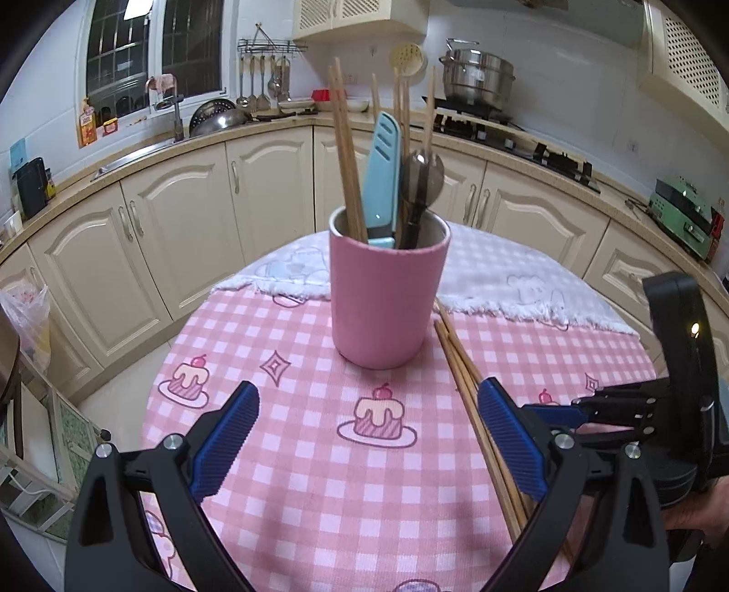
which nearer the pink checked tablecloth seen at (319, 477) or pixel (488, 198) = the pink checked tablecloth seen at (319, 477)
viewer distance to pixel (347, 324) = 19.8 cm
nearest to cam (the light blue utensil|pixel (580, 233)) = the light blue utensil
